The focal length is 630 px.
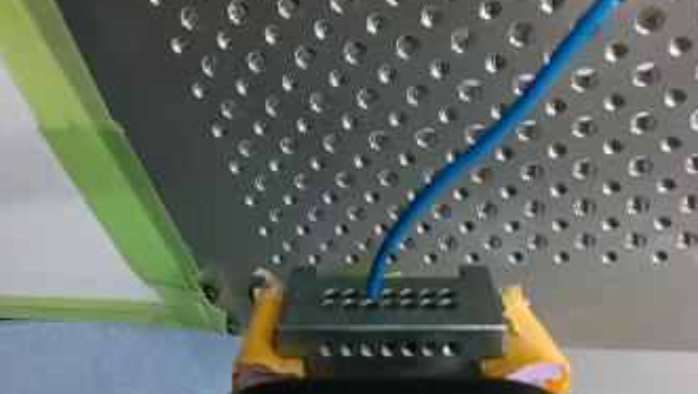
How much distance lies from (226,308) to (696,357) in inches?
10.13

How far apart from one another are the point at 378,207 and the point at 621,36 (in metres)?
0.125

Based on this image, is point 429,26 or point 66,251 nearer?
point 429,26

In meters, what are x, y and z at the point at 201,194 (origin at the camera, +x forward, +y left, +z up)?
(0.314, 0.072, 0.001)

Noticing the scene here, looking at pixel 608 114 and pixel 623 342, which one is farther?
pixel 623 342

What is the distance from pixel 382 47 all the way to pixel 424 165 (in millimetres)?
57

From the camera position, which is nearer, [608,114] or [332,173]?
[608,114]

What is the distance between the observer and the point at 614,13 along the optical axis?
0.209m

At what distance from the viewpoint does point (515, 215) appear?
0.912 feet

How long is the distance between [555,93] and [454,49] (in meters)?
0.041

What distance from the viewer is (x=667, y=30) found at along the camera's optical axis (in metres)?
0.209

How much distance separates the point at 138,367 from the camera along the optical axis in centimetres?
45.0

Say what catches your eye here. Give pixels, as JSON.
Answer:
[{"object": "blue cable", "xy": [498, 131]}]

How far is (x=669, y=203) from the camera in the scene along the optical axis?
0.254m

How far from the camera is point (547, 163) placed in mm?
255

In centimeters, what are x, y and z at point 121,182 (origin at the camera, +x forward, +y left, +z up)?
(32.2, 11.3, 0.7)

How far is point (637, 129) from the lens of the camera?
0.237 metres

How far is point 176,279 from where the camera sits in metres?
0.367
